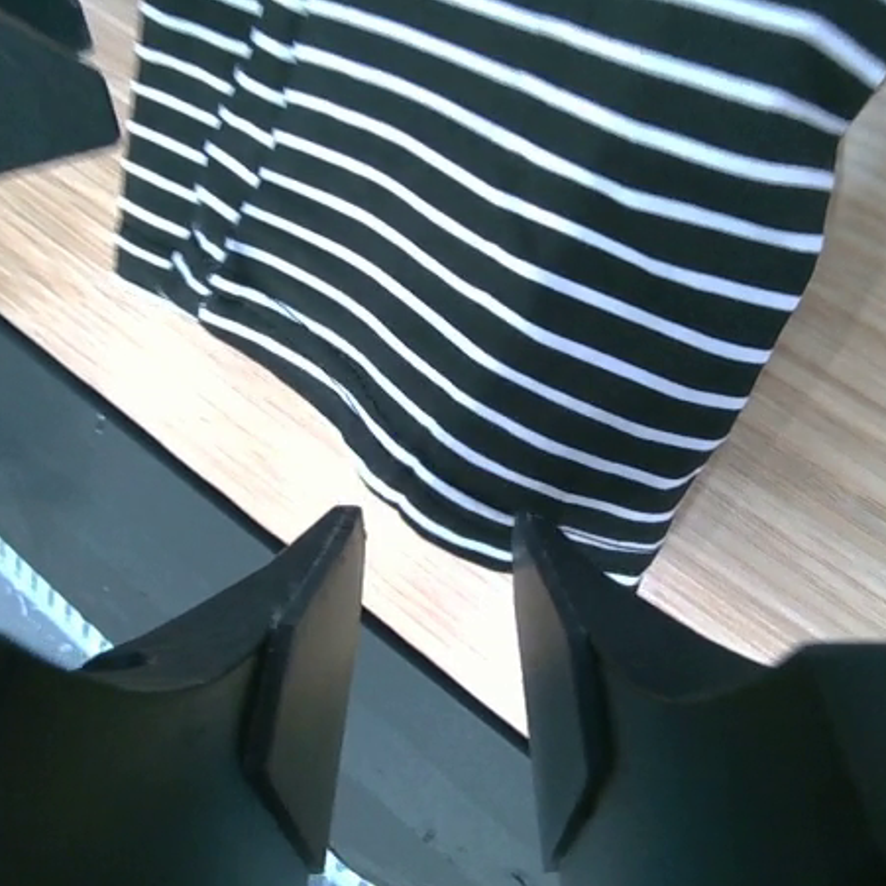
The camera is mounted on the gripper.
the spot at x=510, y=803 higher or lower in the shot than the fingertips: Lower.
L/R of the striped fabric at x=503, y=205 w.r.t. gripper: Right.
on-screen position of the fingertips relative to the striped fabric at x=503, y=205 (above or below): Below.
